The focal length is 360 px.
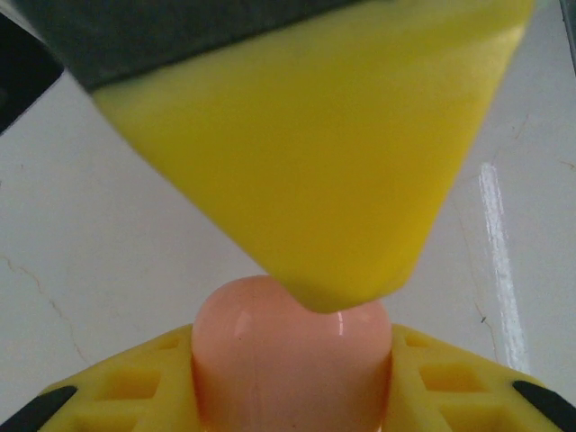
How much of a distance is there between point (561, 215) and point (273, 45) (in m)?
0.278

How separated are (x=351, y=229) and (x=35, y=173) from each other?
14.20 inches

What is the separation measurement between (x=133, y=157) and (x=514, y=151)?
29.8 cm

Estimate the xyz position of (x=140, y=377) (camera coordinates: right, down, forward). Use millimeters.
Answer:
(-28, 31, 67)

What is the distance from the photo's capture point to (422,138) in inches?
1.31

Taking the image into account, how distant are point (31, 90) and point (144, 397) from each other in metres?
0.082

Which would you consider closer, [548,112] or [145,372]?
[145,372]

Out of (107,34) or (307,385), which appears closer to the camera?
(107,34)

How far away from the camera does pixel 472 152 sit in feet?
0.839

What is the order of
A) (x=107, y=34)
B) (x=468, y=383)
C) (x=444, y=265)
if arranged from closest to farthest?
1. (x=107, y=34)
2. (x=468, y=383)
3. (x=444, y=265)

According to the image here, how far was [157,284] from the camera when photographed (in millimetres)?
267

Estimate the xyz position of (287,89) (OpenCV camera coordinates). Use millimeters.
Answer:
(0, -10, 29)

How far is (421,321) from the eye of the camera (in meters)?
0.231

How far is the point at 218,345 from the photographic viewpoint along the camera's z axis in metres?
0.070

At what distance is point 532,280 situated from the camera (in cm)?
22.7

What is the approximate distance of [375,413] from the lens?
7.2 cm

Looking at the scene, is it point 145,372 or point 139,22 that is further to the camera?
point 145,372

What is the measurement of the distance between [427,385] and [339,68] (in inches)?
2.47

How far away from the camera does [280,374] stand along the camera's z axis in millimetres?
68

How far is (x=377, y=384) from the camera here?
0.070m

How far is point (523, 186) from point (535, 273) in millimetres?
60

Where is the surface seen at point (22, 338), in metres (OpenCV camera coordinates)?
(-0.207, 0.096, 0.272)

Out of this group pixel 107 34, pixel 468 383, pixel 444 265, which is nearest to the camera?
pixel 107 34
